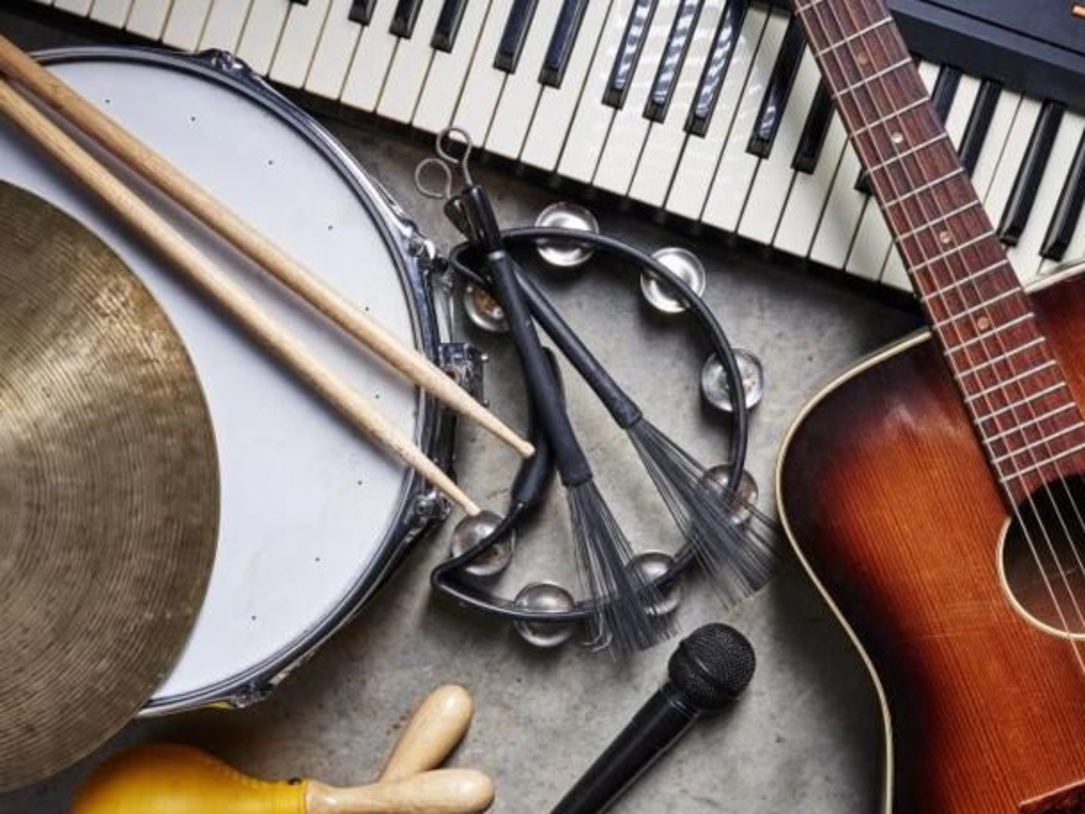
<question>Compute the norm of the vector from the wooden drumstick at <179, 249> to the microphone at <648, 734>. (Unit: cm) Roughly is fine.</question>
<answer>Roughly 39 centimeters.</answer>
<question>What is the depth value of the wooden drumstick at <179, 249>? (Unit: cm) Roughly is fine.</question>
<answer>Somewhere near 88 centimeters.</answer>
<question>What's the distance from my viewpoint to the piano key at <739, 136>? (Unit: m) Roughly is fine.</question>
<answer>Roughly 0.94 meters from the viewpoint.</answer>
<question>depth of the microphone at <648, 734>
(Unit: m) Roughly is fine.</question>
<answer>Estimated at 0.98 meters.</answer>
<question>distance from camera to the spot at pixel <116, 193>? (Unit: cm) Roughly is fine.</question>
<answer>About 88 centimeters from the camera.</answer>
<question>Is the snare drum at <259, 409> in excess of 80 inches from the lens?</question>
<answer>No</answer>
